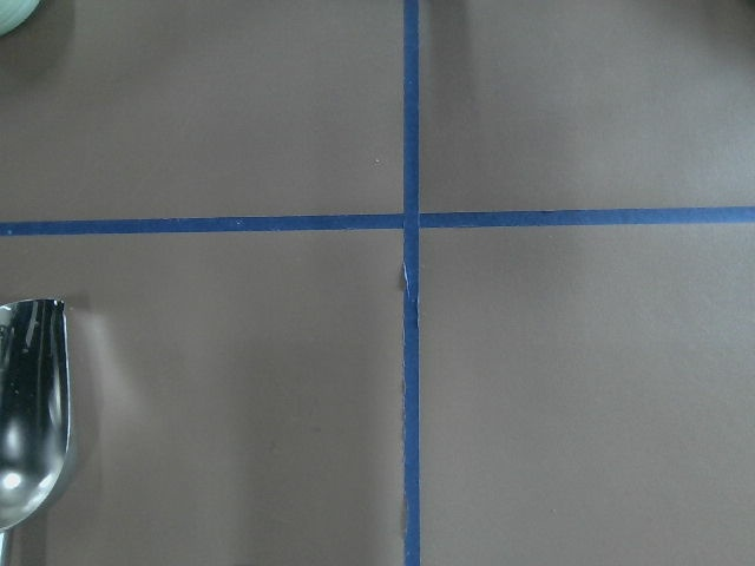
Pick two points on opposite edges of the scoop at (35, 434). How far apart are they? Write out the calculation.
True span: about 14.1 cm
Edges: (35, 300), (35, 511)
Span in pixels = 511 - 300 = 211 px
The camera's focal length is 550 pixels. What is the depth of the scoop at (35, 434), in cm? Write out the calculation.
Depth = focal length * true span / span in pixels = 550 * 14.1 / 211 = 36.8 cm
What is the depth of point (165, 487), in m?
0.37
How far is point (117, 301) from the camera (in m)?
0.38
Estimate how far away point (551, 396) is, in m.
0.35
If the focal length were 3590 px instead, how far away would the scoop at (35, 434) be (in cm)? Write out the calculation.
Depth = focal length * true span / span in pixels = 3590 * 14.1 / 211 = 239.9 cm
